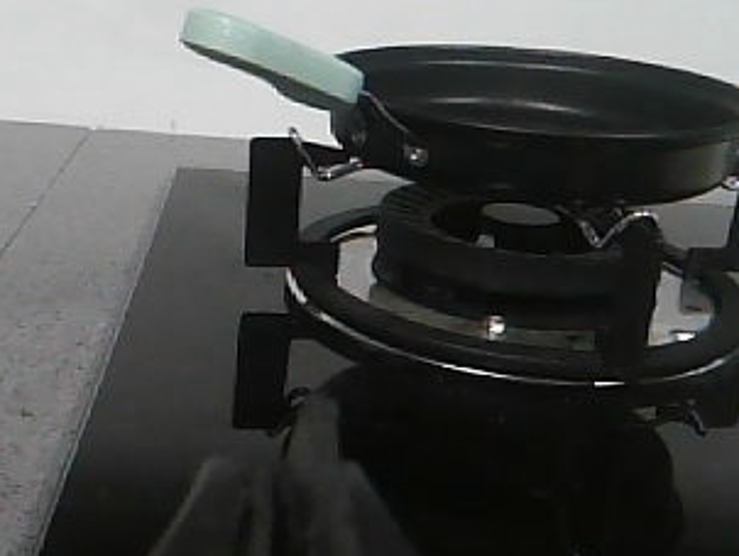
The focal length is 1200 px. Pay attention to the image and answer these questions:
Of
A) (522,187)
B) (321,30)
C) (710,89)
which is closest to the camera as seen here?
(522,187)

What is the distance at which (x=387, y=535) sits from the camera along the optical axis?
107 millimetres

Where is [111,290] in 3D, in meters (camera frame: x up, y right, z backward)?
(-0.005, -0.102, -0.466)

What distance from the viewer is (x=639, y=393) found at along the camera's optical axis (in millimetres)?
405

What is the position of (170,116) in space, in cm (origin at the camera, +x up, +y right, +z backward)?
(10.0, -12.3, -73.2)

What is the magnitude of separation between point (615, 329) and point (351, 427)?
0.320 feet

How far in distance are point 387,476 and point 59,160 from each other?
373 millimetres

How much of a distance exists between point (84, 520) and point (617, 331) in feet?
0.611

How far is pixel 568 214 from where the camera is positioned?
40.5 cm

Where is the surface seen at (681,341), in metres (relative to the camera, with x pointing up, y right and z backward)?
(-0.023, 0.110, -0.434)

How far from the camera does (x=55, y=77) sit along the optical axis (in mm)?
718

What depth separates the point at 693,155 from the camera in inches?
15.01

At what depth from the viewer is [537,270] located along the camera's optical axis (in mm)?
421

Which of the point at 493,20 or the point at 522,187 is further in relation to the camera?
the point at 493,20

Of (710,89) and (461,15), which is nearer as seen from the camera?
(710,89)

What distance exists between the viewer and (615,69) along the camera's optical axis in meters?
0.517

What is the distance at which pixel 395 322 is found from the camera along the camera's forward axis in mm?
416

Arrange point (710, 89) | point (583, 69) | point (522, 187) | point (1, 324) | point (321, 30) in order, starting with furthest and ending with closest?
point (321, 30), point (583, 69), point (710, 89), point (1, 324), point (522, 187)

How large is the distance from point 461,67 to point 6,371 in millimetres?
239

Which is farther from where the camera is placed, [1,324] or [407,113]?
[1,324]

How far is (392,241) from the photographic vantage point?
0.452 meters

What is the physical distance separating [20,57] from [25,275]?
28.3cm

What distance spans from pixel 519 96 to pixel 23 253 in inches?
8.74
